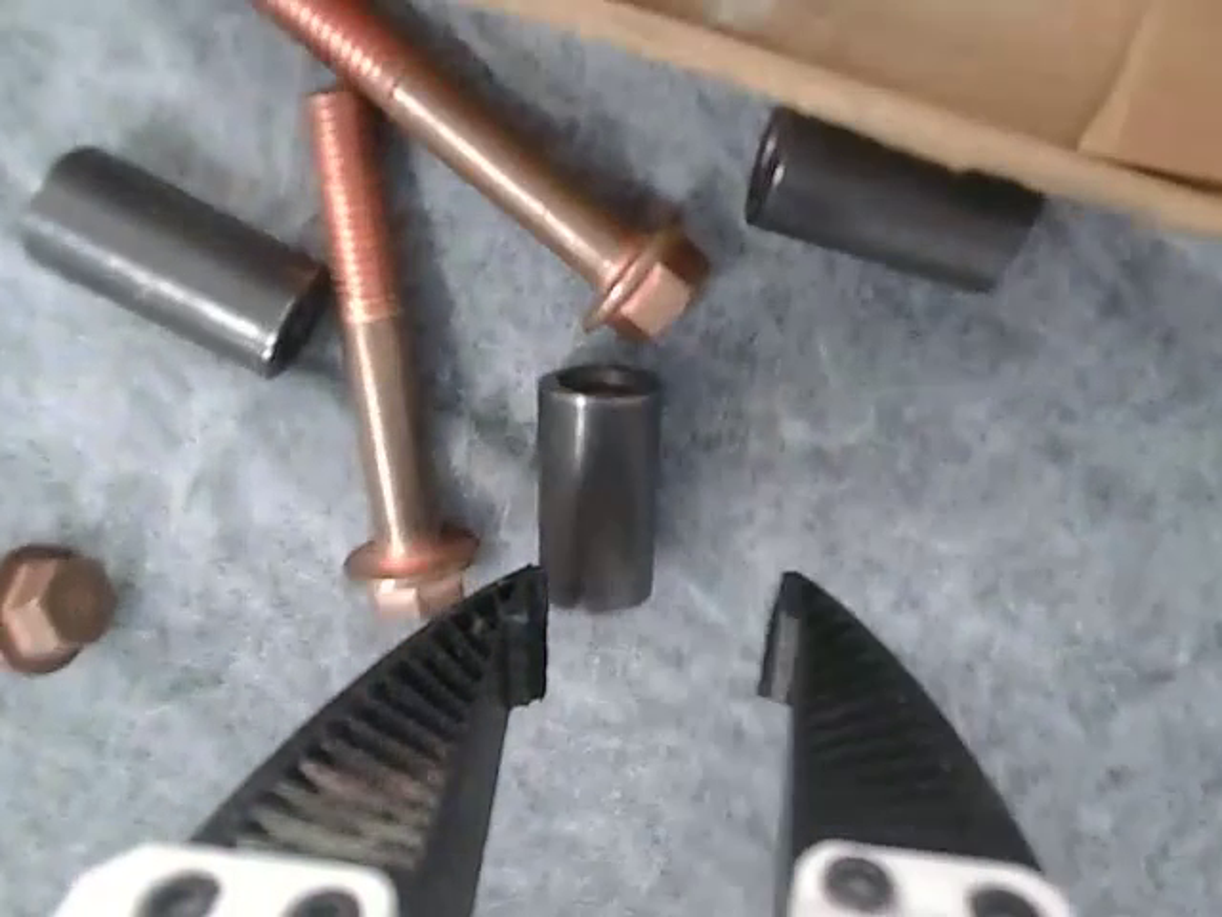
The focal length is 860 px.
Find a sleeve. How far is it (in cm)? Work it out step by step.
Position in the image: (596, 488)
Opposite edges: (599, 363), (599, 610)
Span in the image = 610 - 363 = 247 px
Real span ≈ 3.7 cm
Distance = focal length * real span / span in the image = 860 * 3.7 / 247 = 12.9 cm
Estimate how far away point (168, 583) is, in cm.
14.6
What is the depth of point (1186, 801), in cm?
16.2
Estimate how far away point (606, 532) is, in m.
0.126
